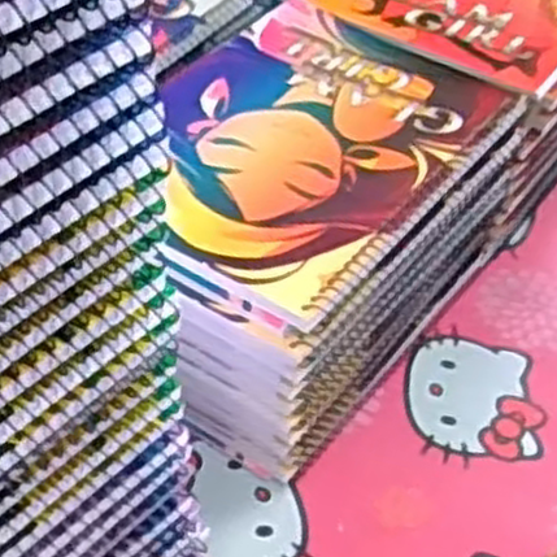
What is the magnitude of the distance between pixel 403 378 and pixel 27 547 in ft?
0.865

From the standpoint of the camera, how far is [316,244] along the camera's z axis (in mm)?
428

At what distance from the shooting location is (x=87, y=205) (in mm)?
256

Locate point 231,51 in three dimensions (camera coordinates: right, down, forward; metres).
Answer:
(-0.024, -0.117, 0.532)

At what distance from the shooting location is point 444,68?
533 mm

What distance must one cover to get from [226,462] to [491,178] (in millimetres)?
197

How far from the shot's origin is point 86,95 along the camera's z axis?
23.8cm

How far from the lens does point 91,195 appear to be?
25.6 cm

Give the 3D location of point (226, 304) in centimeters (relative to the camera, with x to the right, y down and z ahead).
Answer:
(-2.2, 1.1, 41.5)

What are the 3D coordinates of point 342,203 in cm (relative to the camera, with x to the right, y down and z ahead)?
(2.9, -3.3, 44.9)

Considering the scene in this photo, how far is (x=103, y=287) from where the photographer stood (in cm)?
28.3

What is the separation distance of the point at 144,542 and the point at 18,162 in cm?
18.7

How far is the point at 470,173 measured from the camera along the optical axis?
481 mm

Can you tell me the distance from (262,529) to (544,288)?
9.18 inches

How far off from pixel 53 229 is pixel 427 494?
0.936 feet

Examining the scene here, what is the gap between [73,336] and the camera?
0.281 m

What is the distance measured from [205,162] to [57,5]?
25.1 cm

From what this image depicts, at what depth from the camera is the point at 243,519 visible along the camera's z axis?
46.0cm
